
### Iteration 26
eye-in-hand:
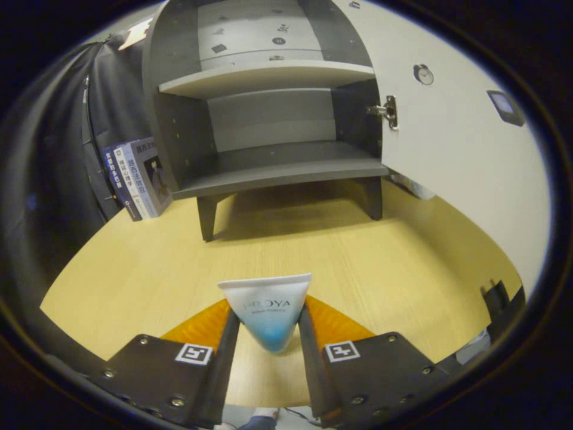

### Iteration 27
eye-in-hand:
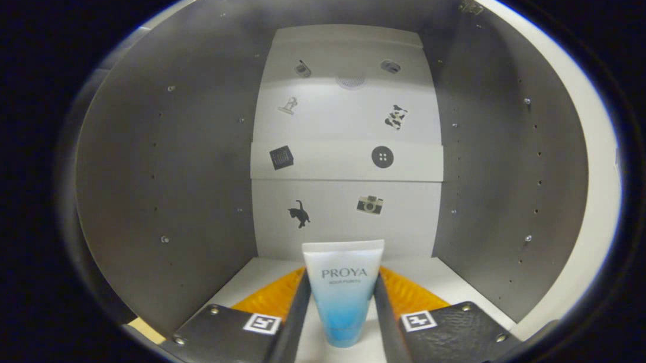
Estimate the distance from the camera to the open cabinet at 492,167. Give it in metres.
0.169m.

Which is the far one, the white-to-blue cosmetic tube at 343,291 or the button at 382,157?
The button.

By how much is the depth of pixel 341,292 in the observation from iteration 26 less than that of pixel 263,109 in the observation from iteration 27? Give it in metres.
0.100m.

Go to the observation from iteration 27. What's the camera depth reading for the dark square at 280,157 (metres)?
0.330m.

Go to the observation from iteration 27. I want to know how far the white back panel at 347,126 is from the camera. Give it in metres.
0.325m.

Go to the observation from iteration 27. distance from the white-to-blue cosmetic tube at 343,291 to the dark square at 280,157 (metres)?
0.271m.

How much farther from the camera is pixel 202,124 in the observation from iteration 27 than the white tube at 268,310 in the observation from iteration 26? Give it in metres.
0.079m.

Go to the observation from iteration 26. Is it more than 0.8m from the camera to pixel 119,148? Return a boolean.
False

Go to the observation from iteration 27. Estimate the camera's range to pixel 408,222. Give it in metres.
0.316m.

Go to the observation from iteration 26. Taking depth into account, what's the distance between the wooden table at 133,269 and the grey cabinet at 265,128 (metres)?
0.506m.

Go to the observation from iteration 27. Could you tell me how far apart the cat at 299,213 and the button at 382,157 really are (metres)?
0.182m.

